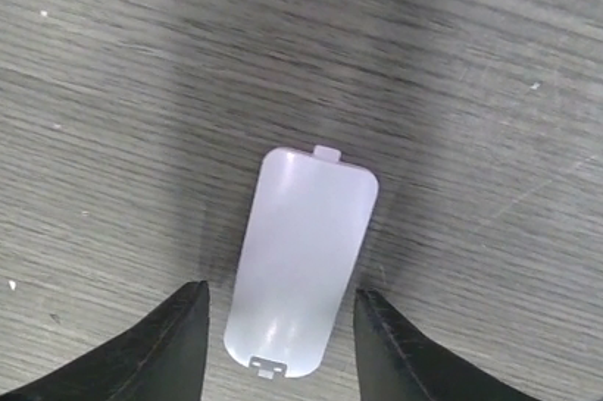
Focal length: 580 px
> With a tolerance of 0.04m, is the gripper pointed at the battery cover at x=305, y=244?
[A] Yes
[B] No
A
